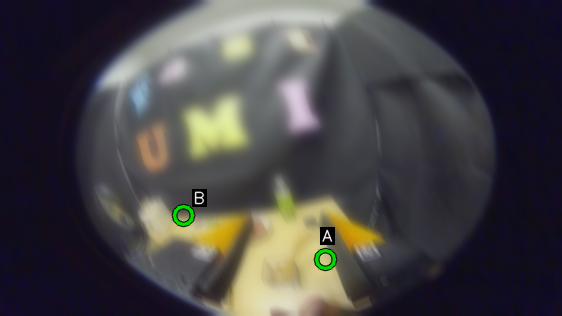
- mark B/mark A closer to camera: mark A
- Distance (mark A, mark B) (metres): 0.93
